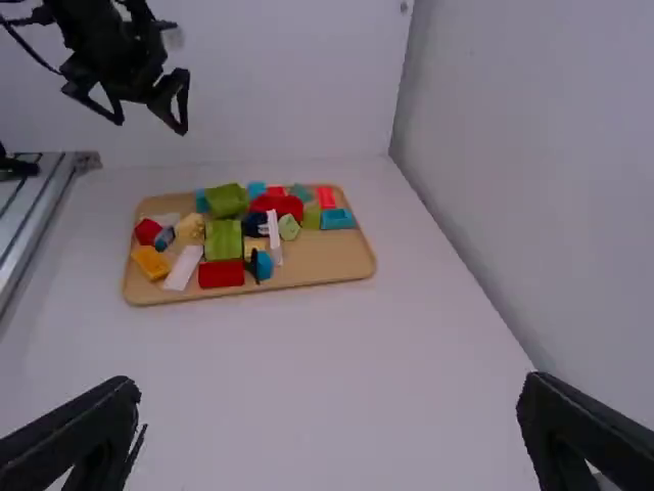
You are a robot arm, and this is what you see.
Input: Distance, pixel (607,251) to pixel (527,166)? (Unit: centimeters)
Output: 15.9 cm.
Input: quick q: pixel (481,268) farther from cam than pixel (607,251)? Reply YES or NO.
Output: YES.
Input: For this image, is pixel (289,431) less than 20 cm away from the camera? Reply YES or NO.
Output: NO.
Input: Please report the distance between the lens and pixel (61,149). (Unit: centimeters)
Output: 77.6 cm.
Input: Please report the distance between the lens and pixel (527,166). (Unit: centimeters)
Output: 53.9 cm.
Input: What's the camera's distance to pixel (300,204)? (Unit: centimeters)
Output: 70.9 cm.
